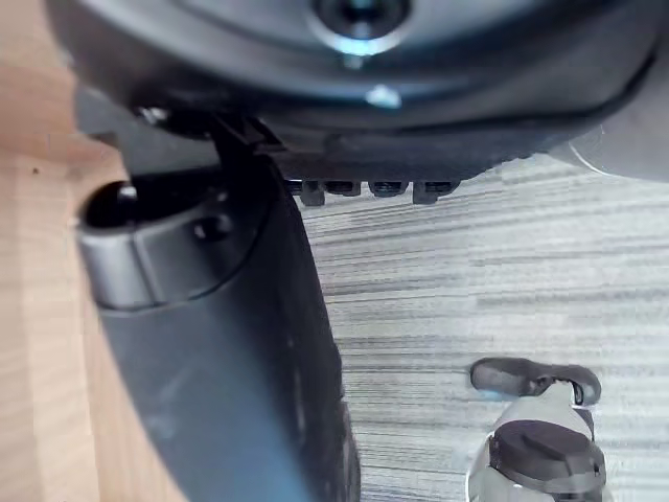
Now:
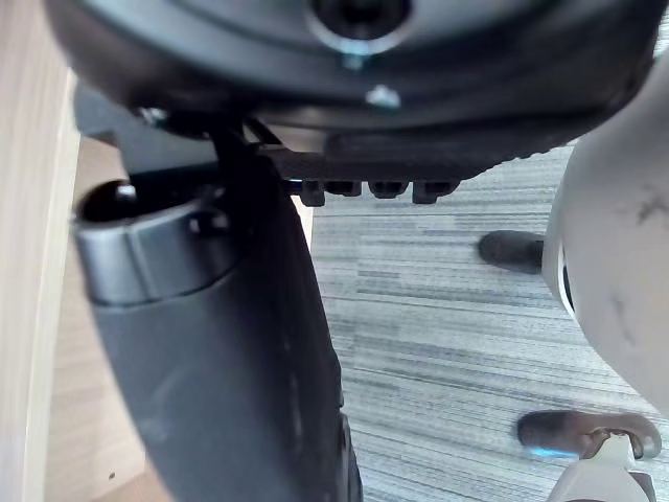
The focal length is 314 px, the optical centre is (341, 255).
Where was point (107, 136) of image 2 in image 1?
on the gripper
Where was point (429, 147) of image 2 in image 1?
on the gripper
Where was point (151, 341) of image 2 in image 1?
moved
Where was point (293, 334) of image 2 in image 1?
on the gripper
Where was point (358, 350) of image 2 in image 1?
hidden
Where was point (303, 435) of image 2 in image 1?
on the gripper
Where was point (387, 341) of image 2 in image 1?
hidden
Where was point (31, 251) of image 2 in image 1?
out of view
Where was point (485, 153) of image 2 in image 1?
on the gripper
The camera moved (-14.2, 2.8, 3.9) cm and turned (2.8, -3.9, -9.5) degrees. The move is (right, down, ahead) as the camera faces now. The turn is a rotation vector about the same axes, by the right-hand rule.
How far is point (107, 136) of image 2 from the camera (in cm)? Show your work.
In image 1: it moves with the camera, so can't triangulate
Estimated depth ≈ 4.8 cm
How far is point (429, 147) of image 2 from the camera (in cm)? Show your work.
In image 1: it moves with the camera, so can't triangulate
Estimated depth ≈ 6.1 cm
